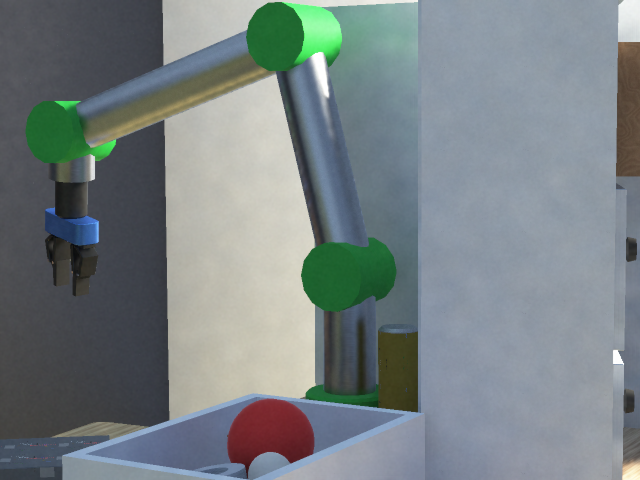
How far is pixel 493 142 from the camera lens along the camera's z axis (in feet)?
4.318

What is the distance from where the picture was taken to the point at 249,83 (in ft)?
6.252

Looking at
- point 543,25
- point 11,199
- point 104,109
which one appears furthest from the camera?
point 11,199

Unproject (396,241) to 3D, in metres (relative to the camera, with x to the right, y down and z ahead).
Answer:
(0.109, 0.002, 1.957)

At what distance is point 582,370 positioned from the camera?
4.347 ft

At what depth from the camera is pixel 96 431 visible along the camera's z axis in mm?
1791

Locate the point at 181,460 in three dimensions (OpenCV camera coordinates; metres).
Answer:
(-0.132, 0.210, 1.311)

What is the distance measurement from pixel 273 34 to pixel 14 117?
2951 millimetres

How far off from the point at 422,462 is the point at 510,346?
0.142 metres

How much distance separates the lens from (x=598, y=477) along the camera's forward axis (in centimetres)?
133.3

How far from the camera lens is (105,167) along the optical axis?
4.950m

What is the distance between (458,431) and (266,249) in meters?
3.580

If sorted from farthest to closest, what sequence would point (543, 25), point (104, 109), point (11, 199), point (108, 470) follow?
point (11, 199) → point (104, 109) → point (543, 25) → point (108, 470)

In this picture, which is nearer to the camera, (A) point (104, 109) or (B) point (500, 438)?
(B) point (500, 438)

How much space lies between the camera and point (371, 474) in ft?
4.095

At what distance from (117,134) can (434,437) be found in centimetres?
84.0

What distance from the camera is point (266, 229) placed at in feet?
16.078

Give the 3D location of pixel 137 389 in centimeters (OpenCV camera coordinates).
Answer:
(-68.2, 55.9, 513.6)

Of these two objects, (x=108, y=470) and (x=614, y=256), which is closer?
(x=108, y=470)

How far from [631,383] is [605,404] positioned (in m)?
0.484

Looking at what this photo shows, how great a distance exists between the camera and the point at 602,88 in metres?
1.298

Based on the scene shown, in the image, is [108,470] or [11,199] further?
[11,199]

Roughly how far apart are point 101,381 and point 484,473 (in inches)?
148.72
